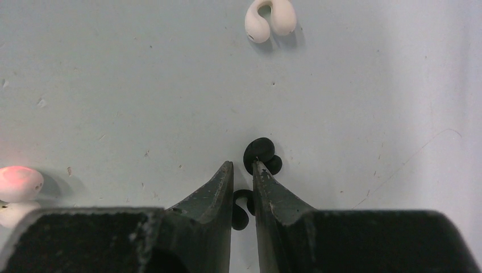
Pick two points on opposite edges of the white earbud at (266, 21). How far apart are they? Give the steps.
Real size ≈ 2.7 cm
Opposite edges: (245, 21), (296, 21)
Size in the image = 296 - 245 = 51 px
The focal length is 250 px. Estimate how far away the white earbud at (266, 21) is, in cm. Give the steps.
Depth = focal length · real size / size in the image = 250 · 2.7 / 51 = 13.2 cm
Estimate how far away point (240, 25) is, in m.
0.130
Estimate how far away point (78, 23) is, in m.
0.102
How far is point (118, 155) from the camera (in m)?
0.124
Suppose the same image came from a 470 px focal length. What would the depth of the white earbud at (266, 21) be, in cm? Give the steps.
Depth = focal length · real size / size in the image = 470 · 2.7 / 51 = 24.9 cm
